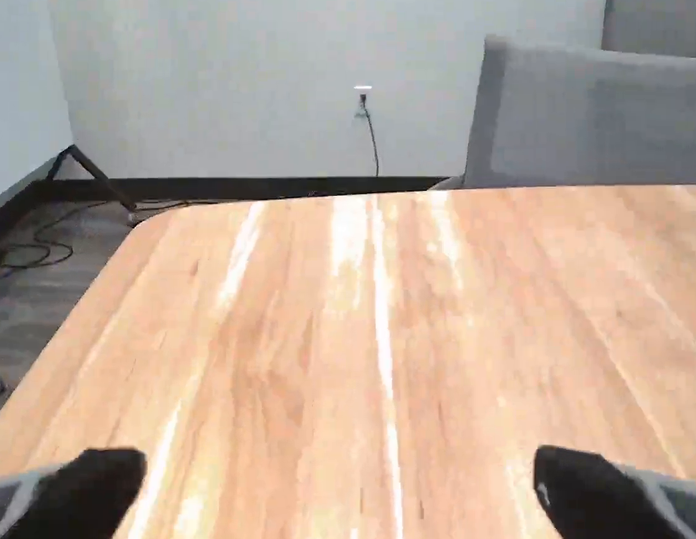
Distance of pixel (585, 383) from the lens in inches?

19.0 inches.

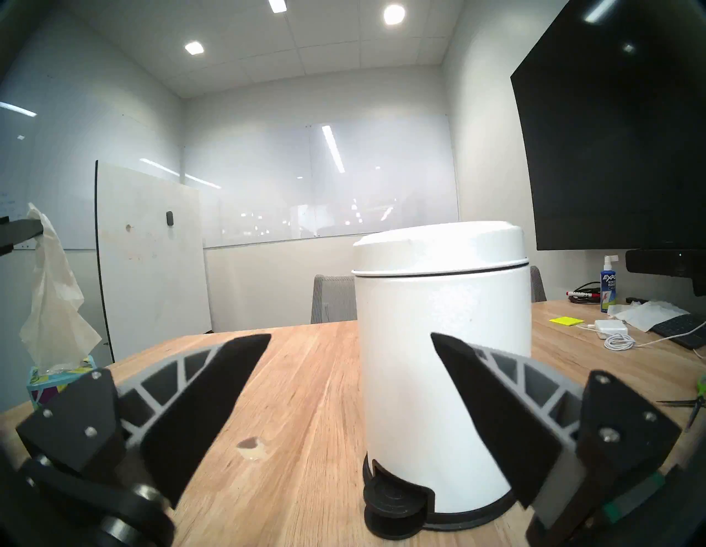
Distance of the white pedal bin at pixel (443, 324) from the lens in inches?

7.4 inches.

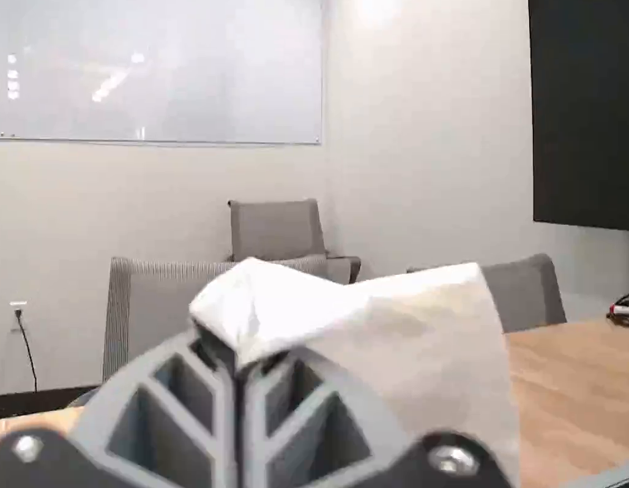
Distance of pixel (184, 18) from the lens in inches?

103.3 inches.

